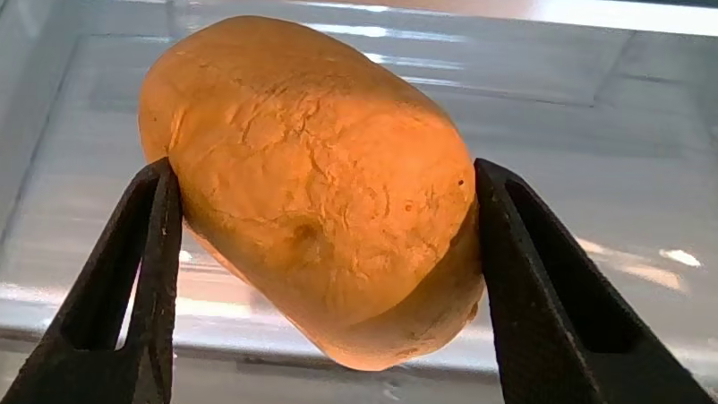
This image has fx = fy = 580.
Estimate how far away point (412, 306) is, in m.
0.106
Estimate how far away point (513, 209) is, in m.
0.102
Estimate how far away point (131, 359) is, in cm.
7.3
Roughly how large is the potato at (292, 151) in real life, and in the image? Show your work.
Real span ≈ 8.3 cm
Edge pixels: (172, 47), (475, 311)
Apparent span = √((475 - 172)² + (311 - 47)²) = 402 px
